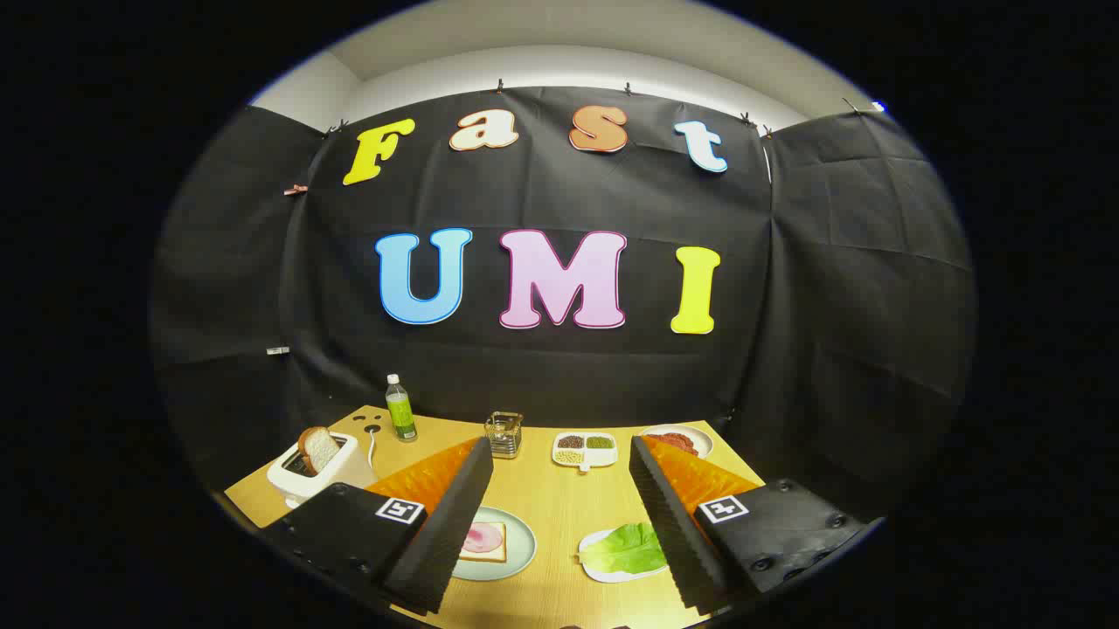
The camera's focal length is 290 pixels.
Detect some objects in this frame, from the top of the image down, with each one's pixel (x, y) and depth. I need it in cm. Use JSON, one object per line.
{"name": "blue letter U", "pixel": [394, 251], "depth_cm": 75.5}
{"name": "purple letter M", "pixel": [593, 268], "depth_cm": 79.1}
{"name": "green plastic bottle", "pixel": [397, 398], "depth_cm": 60.9}
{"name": "clear square container", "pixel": [503, 429], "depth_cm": 62.5}
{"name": "white plate", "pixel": [703, 444], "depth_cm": 62.2}
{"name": "white divided tray", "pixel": [591, 457], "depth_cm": 60.7}

